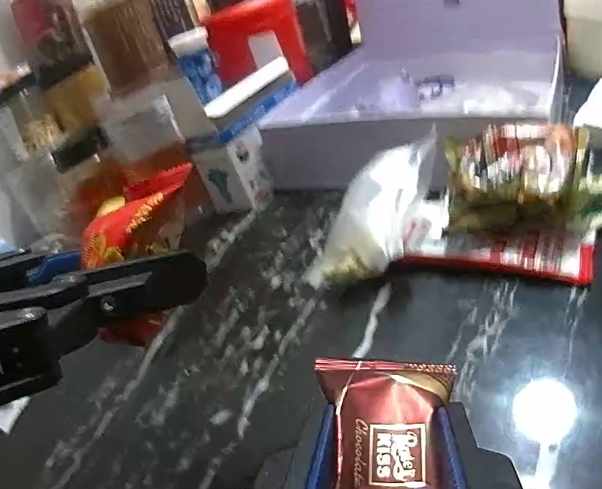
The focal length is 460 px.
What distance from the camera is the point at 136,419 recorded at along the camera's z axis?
231 mm

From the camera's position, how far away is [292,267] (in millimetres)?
292

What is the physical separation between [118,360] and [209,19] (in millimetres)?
315

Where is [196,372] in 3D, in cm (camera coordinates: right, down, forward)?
(-6.0, 7.0, 24.5)

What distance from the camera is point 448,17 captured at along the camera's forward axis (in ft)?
1.397

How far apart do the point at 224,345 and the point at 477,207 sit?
6.24 inches

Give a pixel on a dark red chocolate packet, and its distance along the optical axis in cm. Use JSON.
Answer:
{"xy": [389, 448], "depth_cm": 10.0}

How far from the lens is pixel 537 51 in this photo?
394 mm

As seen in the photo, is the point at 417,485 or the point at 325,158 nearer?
the point at 417,485

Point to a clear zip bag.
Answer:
(374, 218)

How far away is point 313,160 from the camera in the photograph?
0.351 m

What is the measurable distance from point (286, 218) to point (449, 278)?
14.4 cm

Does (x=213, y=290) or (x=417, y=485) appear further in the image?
(x=213, y=290)

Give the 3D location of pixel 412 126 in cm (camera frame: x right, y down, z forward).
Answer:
(7.1, -8.0, 29.0)

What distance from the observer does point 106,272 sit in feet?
0.430

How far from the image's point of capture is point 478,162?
22.6 cm

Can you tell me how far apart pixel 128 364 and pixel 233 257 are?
0.105 metres

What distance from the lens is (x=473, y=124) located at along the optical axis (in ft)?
0.875

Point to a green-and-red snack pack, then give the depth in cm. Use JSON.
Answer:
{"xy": [514, 174], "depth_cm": 21.3}

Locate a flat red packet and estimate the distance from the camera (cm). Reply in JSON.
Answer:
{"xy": [507, 252], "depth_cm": 22.3}

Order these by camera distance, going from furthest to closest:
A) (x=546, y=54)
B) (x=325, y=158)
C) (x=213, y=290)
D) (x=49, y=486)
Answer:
1. (x=546, y=54)
2. (x=325, y=158)
3. (x=213, y=290)
4. (x=49, y=486)
